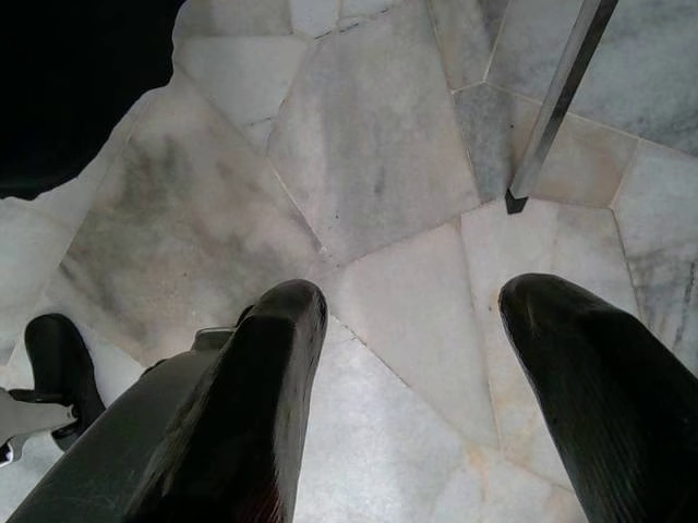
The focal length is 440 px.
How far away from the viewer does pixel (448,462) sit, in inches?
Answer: Depth: 25.0 in.
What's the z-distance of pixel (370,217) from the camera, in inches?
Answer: Roughly 24.7 in from the viewpoint.
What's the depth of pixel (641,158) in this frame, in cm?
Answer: Approximately 64.7 cm.
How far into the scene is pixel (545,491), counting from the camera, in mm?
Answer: The camera is 642 mm from pixel (545,491).
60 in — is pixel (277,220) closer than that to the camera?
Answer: yes
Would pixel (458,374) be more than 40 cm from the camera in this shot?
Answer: yes
